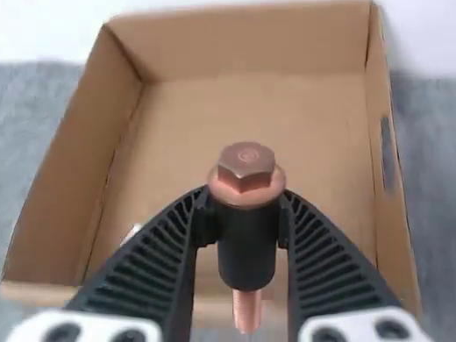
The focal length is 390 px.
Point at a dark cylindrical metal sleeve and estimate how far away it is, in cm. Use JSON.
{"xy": [247, 238], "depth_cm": 11.9}
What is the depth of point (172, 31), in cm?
31.0
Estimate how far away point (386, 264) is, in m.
0.22
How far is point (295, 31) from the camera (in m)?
0.29
